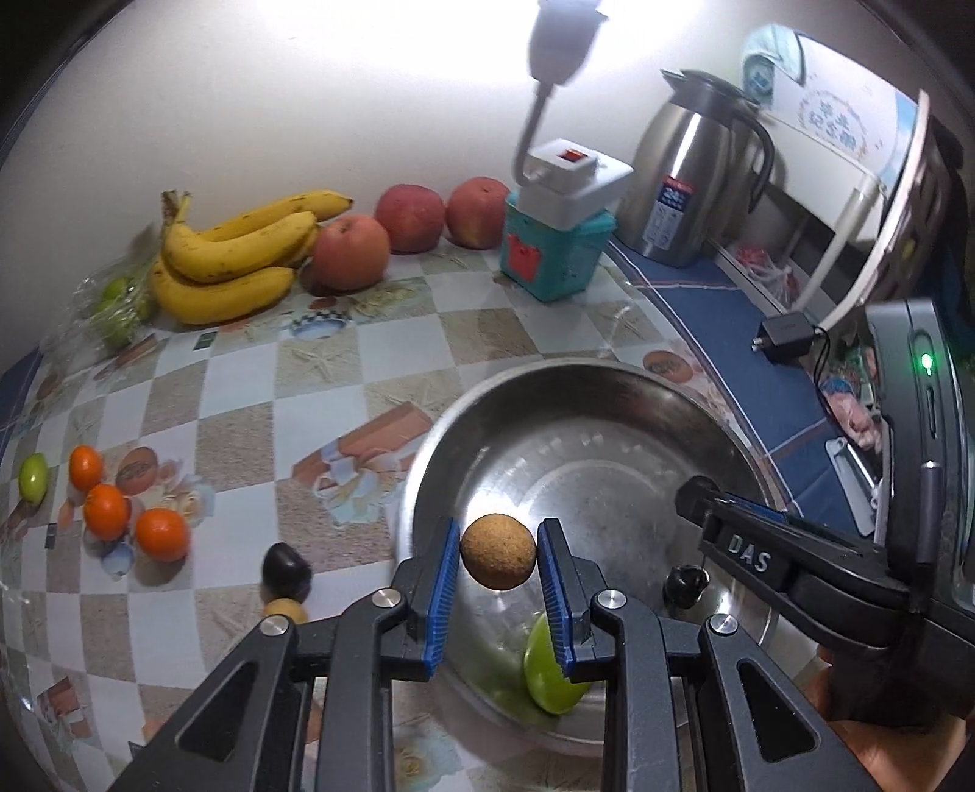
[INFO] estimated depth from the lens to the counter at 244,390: 9.0 in
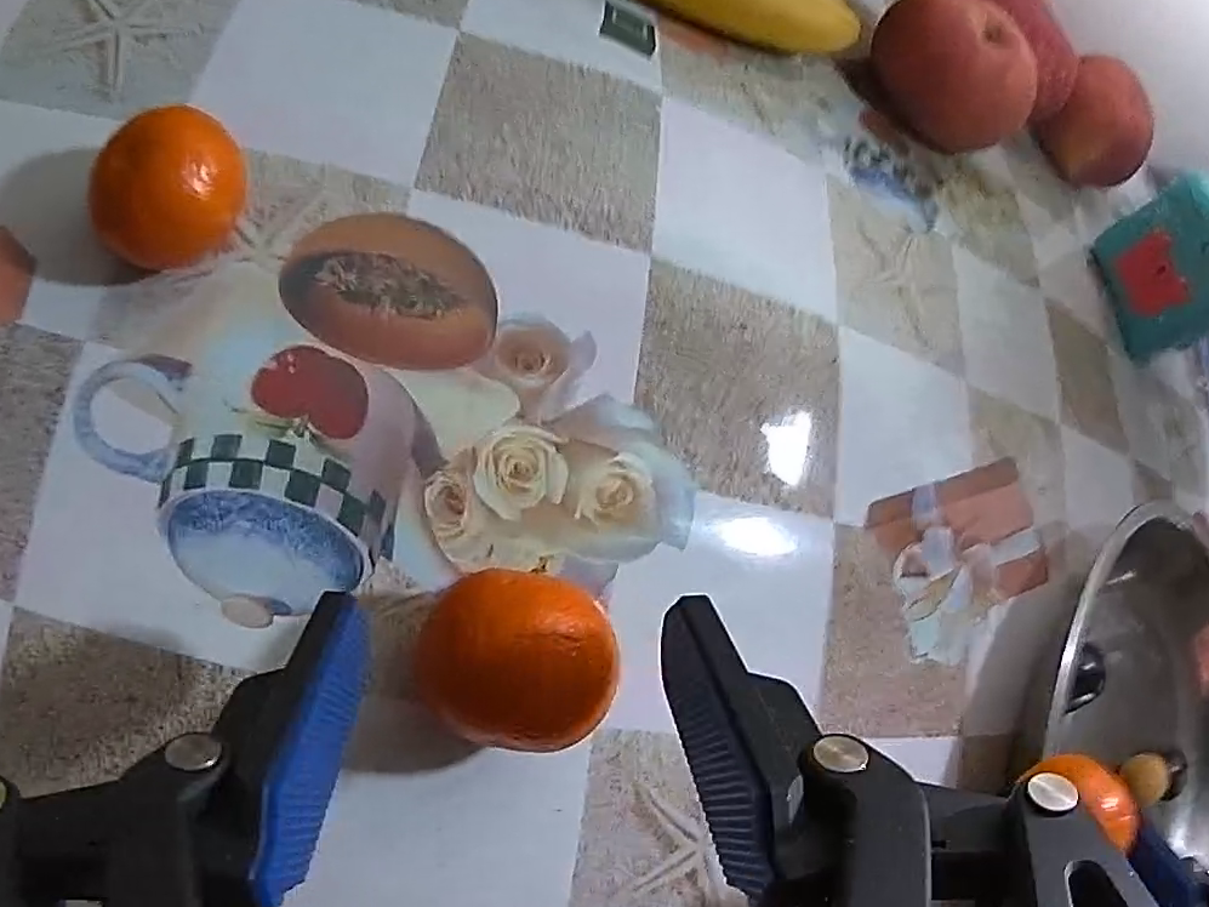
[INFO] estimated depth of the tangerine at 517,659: 4.9 in
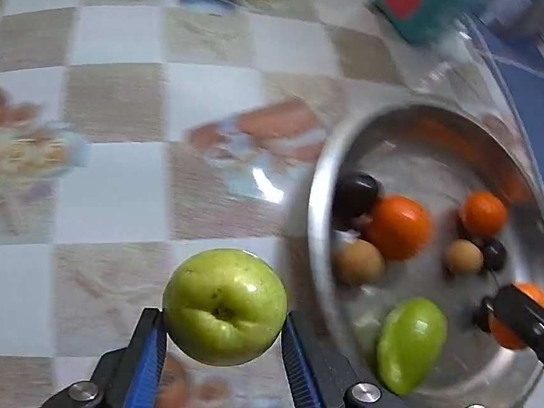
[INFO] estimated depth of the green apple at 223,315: 3.8 in
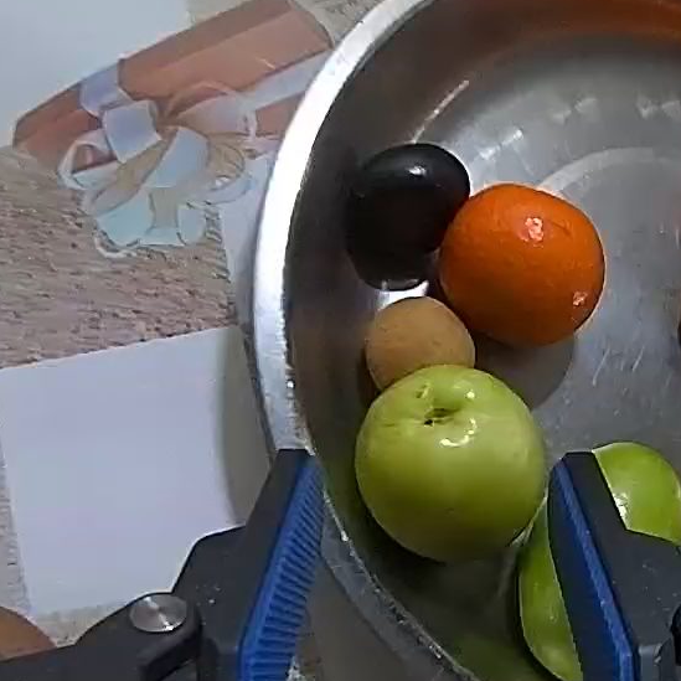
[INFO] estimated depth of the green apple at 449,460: 5.4 in
